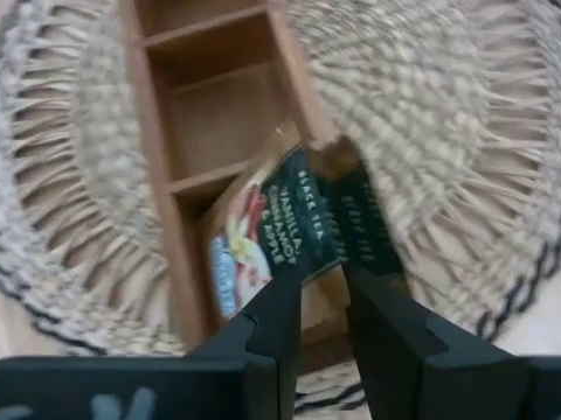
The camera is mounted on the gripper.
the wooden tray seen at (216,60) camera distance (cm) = 20.2
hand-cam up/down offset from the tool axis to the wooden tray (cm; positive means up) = +6.1
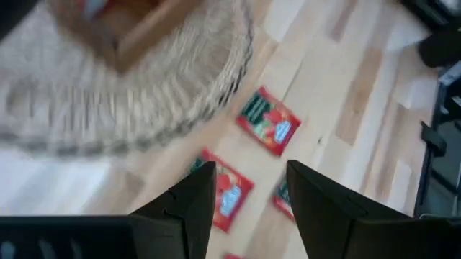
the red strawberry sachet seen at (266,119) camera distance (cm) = 30.3
